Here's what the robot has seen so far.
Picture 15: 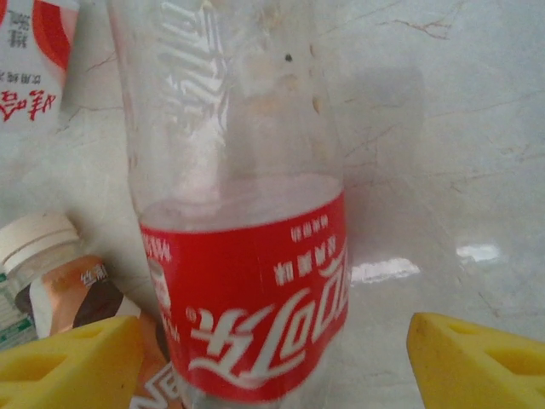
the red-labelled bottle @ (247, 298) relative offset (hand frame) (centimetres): 0.6 left, 2.0 up and 0.9 back
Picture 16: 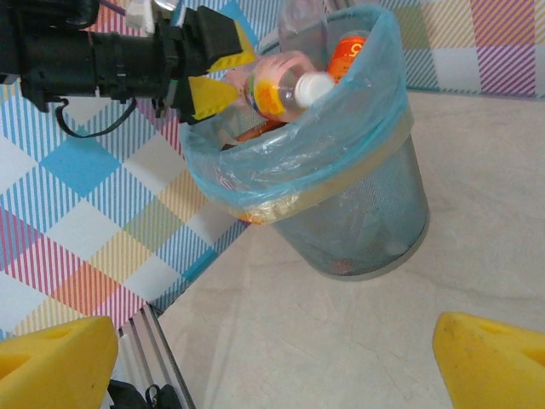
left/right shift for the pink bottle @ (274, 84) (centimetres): 0.3 right
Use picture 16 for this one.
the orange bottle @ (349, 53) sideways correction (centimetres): 7.9 right
